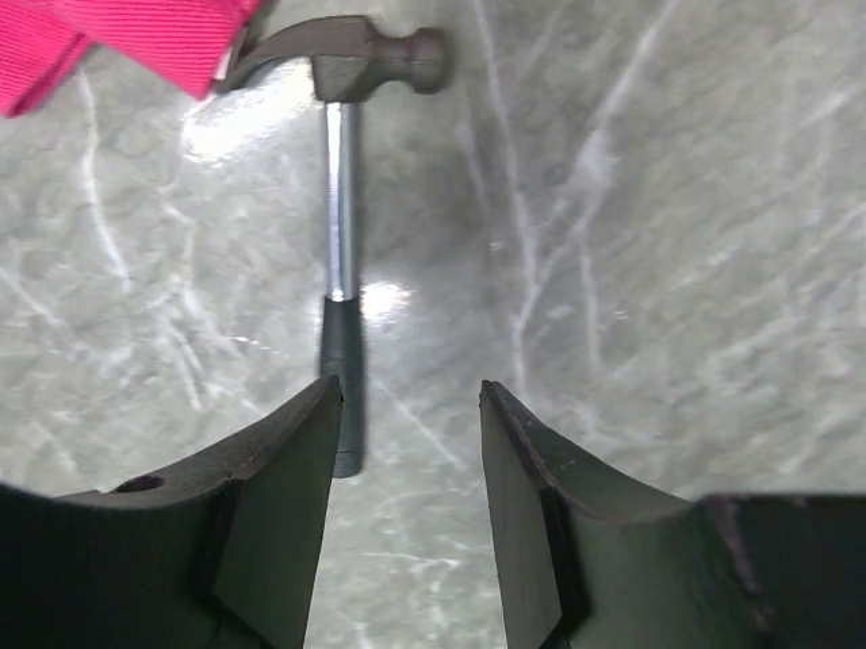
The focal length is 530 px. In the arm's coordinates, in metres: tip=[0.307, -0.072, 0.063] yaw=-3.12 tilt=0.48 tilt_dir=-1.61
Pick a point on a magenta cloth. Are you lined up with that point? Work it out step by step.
Magenta cloth: at (179, 39)
Where the gripper would land: (412, 317)
Offset right in the picture ≈ -0.062 m
Offset up in the picture ≈ 0.090 m
Picture right, in the arm's axes = (cos(yaw), sin(yaw)) = (cos(-3.12), sin(-3.12)) = (-1.000, -0.022)
Picture up, in the arm's axes = (-sin(yaw), cos(yaw)) = (0.022, -1.000)
Move = offset right · picture right + offset up · picture up = -0.062 · (-1.000, -0.022) + 0.090 · (0.022, -1.000) = (0.064, -0.089) m
Target = tip + move = (0.307, -0.072) + (0.064, -0.089) = (0.371, -0.161) m
Distance to move = √(0.064² + (-0.089)²) = 0.110 m
Lined up (within 0.02 m)? 0.110 ≥ 0.02, so no
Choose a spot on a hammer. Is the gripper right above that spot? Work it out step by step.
Hammer: at (353, 57)
Where the gripper would land: (412, 317)
Offset right in the picture ≈ -0.016 m
Offset up in the picture ≈ 0.086 m
Picture right, in the arm's axes = (cos(yaw), sin(yaw)) = (cos(-3.12), sin(-3.12)) = (-1.000, -0.022)
Picture up, in the arm's axes = (-sin(yaw), cos(yaw)) = (0.022, -1.000)
Move = offset right · picture right + offset up · picture up = -0.016 · (-1.000, -0.022) + 0.086 · (0.022, -1.000) = (0.018, -0.086) m
Target = tip + move = (0.307, -0.072) + (0.018, -0.086) = (0.325, -0.158) m
Distance to move = √(0.018² + (-0.086)²) = 0.088 m
Lined up (within 0.02 m)? 0.088 ≥ 0.02, so no
